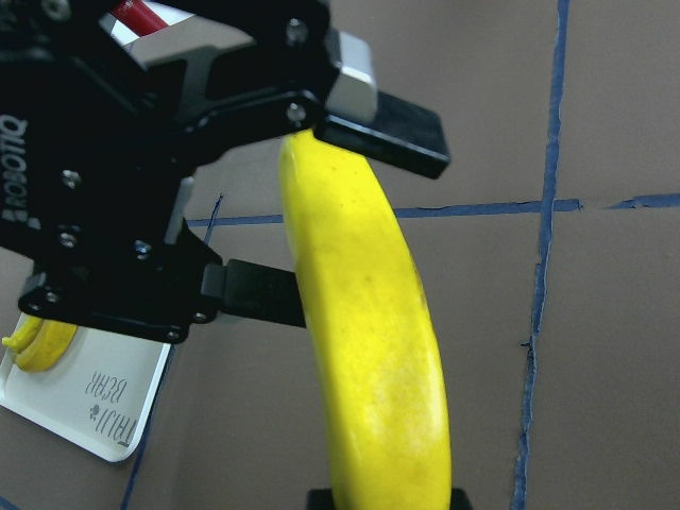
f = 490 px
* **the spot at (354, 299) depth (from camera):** 134 millimeters
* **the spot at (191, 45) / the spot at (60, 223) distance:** 778 millimeters
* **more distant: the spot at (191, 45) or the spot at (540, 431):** the spot at (191, 45)
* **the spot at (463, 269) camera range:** 408 millimeters
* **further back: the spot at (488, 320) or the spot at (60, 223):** the spot at (488, 320)
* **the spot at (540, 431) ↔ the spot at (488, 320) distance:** 87 millimeters
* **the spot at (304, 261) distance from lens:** 143 millimeters
